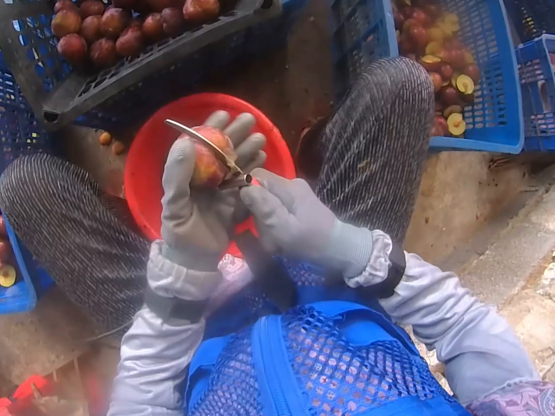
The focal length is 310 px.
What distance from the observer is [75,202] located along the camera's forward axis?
1.005 feet

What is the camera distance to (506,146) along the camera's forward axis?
1.645 ft

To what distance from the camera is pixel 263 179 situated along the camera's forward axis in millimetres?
274

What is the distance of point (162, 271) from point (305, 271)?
7.14 inches

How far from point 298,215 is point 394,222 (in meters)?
0.155

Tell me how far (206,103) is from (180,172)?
0.945ft

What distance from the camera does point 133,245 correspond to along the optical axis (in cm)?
35.3

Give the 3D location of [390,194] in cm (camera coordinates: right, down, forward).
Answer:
(13.2, -1.5, 34.3)

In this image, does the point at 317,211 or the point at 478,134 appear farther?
the point at 478,134

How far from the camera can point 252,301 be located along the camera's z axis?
0.352 meters

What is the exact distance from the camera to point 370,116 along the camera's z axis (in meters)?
0.323

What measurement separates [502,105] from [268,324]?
0.746 metres

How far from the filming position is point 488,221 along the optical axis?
861 millimetres

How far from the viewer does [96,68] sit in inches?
16.97

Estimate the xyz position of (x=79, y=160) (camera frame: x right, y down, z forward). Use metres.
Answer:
(-0.531, -0.122, 0.695)

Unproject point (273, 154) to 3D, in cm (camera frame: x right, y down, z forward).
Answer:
(-0.6, -8.9, 50.7)

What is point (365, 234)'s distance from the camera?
0.974 ft

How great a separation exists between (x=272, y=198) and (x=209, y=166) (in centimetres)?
6.0

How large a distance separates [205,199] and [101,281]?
0.569ft
